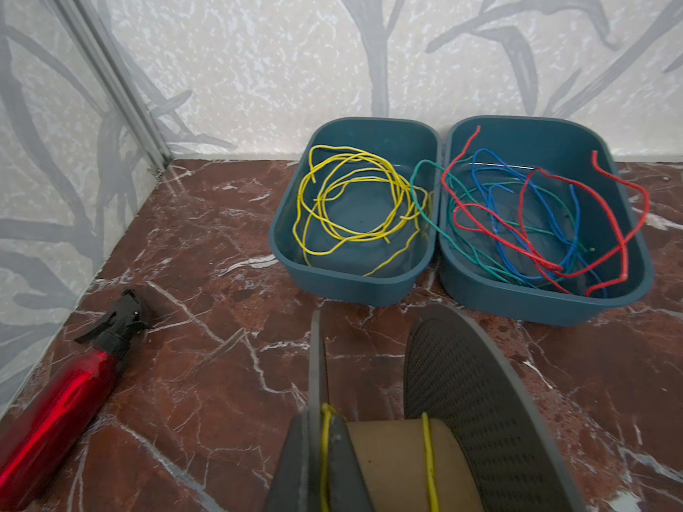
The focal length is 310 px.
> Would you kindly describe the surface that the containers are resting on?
A reddish-brown marble-patterned surface with pale veins
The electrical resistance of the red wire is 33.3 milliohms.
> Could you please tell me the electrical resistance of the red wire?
The electrical resistance of the red wire is 33.3 milliohms.
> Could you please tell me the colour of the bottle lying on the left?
Shiny red
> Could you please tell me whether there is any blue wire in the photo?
Yes, there is blue wire in the right-hand container.
> Where along the depth axis is the spot at (35, 419), counting from the camera?
24.0 centimeters
> Which is closer: the spot at (278, 311), the spot at (541, 128)?
the spot at (278, 311)
